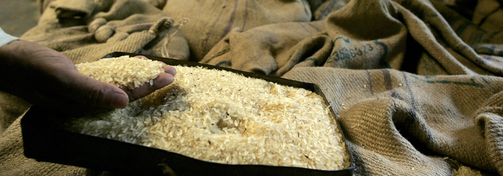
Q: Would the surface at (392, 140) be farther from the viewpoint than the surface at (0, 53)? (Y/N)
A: Y
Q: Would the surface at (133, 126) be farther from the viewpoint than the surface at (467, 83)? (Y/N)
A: N
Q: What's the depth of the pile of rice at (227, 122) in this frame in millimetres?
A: 350 millimeters, roughly.
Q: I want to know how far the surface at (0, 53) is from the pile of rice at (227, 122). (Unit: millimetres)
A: Just about 241 millimeters.
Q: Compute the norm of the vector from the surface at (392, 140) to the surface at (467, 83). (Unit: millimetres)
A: My estimate is 237 millimeters.
